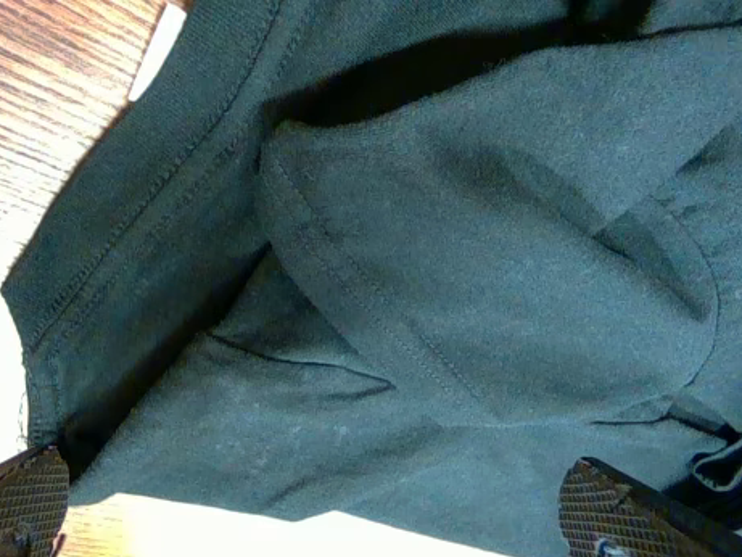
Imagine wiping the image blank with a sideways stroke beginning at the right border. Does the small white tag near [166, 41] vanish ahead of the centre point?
no
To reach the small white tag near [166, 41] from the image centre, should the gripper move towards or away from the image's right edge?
away from
